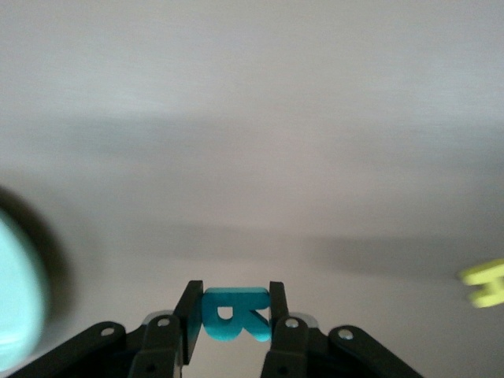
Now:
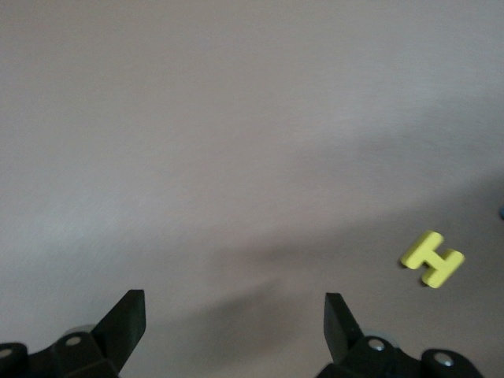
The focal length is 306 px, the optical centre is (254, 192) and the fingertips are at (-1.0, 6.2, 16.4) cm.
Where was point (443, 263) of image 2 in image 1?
[501, 290]
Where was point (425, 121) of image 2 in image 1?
out of view
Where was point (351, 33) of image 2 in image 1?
out of view
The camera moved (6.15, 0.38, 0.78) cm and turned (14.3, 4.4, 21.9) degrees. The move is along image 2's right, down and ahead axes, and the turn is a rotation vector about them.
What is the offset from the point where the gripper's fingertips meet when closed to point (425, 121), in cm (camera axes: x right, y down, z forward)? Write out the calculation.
Same point in image 1: out of view, so can't triangulate
Estimated depth ≈ 21.7 cm
Right of the camera ≈ 12.3 cm
Down from the camera ≈ -5.1 cm
Offset = (right, down, depth) − fingertips = (12.3, -5.1, 21.7) − (-1.0, 6.2, 16.4) = (13.3, -11.3, 5.3) cm
Would the fingertips close on that exact spot? no
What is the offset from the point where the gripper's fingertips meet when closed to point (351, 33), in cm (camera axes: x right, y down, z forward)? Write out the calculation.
Same point in image 1: out of view, so can't triangulate
Estimated depth ≈ 21.7 cm
Right of the camera ≈ 7.0 cm
Down from the camera ≈ -11.4 cm
Offset = (right, down, depth) − fingertips = (7.0, -11.4, 21.7) − (-1.0, 6.2, 16.4) = (8.0, -17.6, 5.3) cm
Would the fingertips close on that exact spot? no
